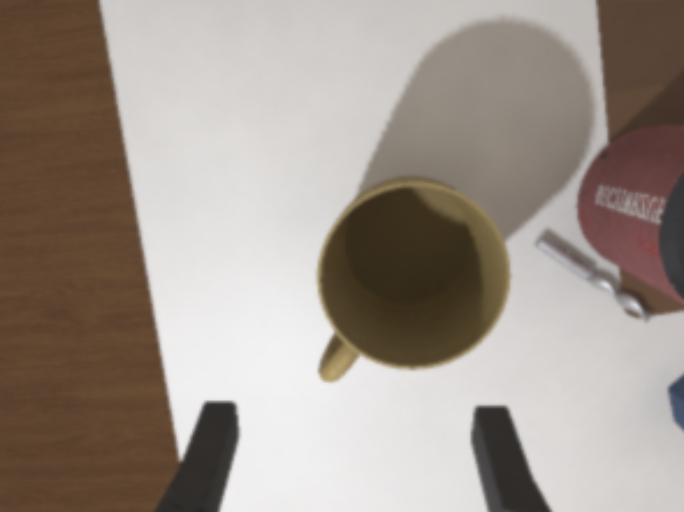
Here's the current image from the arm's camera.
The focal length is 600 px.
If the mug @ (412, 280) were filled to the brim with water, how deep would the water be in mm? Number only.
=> 89
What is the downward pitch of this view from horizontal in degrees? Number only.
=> 78
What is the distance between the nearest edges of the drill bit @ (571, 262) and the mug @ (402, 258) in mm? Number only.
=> 34
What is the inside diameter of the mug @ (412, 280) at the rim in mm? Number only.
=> 75
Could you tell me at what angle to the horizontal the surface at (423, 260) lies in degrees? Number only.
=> 0
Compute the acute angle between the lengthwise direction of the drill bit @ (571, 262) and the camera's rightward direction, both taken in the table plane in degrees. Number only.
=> 34
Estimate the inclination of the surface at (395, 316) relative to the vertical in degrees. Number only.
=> 4
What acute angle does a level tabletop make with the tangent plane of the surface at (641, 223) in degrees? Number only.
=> 90
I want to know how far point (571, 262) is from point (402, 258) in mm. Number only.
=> 90
